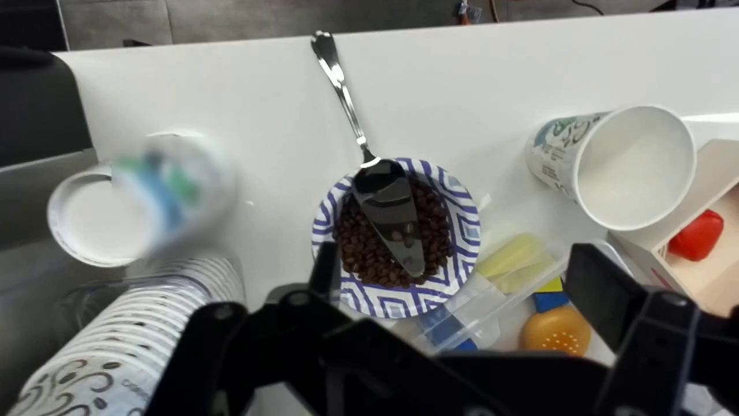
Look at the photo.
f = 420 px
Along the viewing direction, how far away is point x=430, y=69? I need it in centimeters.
Close to 37.4 cm.
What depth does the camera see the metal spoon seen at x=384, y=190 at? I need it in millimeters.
Estimated at 349 mm.
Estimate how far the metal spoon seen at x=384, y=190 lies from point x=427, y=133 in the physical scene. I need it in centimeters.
Close to 7.7 cm.
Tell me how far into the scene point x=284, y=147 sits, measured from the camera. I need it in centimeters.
Roughly 37.9 cm from the viewpoint.
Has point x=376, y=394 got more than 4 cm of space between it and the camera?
Yes
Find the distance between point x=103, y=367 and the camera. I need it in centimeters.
I'd estimate 22.9 cm.
